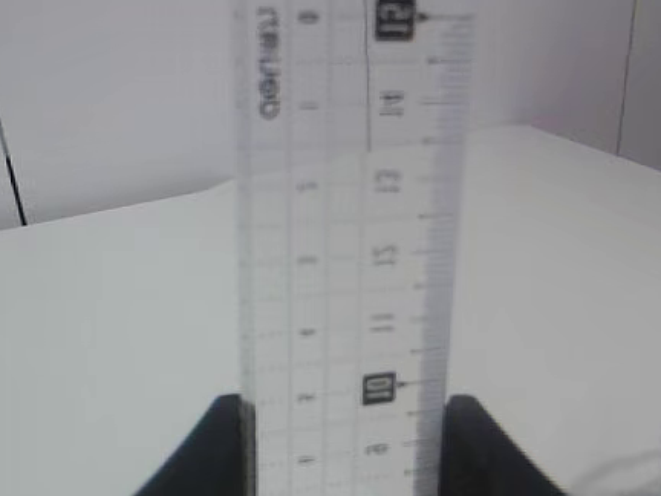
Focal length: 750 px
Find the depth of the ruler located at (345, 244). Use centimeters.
About 11.1 centimetres.

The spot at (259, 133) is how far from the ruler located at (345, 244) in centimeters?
About 2.0 centimetres.

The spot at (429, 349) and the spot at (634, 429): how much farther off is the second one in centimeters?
About 31.2 centimetres.

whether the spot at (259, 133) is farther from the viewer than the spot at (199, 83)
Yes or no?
No.

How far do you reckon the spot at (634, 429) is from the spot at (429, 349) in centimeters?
About 36.0 centimetres.

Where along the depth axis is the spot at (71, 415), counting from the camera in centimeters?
About 46.6 centimetres.

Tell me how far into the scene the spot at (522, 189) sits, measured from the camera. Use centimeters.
About 77.6 centimetres.

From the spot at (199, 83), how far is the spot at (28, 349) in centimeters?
About 37.2 centimetres.

